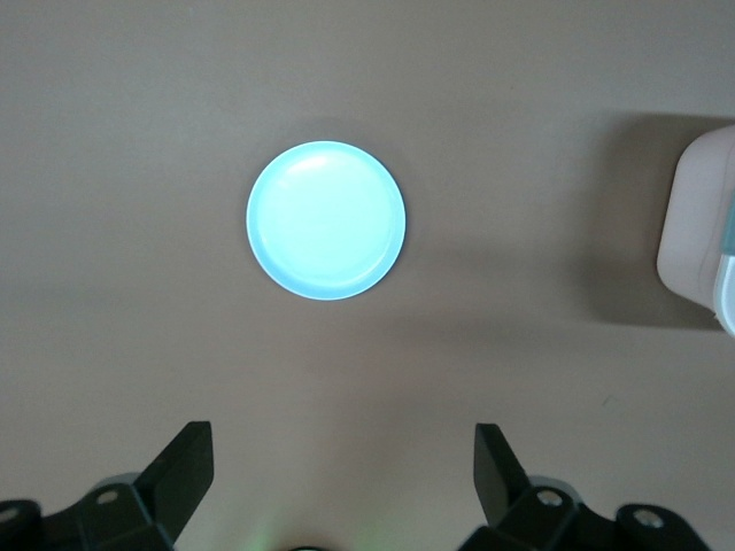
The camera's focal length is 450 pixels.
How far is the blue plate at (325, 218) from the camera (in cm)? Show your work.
Actual size ≈ 18.4 cm
Edge pixels: (325, 141), (325, 299)
Size in pixels = 299 − 141 = 158 px
Depth = focal length × actual size ÷ size in pixels = 450 × 18.4 ÷ 158 = 52.4 cm
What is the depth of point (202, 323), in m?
0.562
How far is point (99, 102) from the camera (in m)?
0.505
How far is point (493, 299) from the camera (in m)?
0.558
